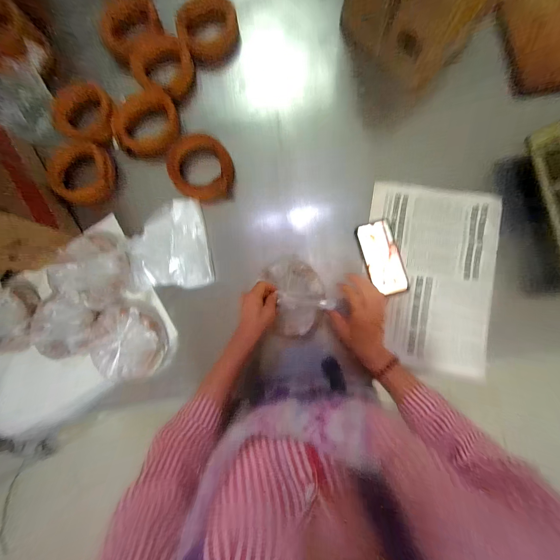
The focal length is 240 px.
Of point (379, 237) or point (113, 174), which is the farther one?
point (113, 174)

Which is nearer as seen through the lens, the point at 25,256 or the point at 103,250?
the point at 103,250

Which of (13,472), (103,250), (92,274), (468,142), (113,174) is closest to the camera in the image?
(92,274)

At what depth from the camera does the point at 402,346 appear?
509 mm

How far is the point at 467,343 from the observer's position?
0.50 m

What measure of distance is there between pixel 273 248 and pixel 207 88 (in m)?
0.45

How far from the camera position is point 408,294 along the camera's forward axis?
0.52 m

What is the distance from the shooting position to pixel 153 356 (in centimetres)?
52.6

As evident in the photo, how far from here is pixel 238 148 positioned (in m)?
0.57

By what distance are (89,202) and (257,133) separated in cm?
47.1

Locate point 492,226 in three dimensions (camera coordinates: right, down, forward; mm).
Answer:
(463, -116, 516)

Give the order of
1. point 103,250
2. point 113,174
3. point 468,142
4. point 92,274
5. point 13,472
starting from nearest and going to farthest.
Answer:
point 92,274, point 103,250, point 113,174, point 468,142, point 13,472

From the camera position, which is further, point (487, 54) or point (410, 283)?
point (487, 54)

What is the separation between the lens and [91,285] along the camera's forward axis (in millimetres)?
501

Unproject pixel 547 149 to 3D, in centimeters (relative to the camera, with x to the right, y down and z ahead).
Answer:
(51.7, -25.2, 45.6)

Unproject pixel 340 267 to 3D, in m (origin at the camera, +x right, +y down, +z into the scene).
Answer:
(0.139, -0.028, 0.543)

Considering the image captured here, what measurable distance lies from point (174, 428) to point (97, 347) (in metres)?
0.32

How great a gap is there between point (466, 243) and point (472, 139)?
1.268 ft

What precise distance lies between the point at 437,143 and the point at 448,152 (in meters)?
0.04

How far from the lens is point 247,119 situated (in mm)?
579

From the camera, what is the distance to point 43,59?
576mm

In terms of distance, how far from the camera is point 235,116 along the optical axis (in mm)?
580

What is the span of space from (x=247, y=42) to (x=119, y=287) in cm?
71.7
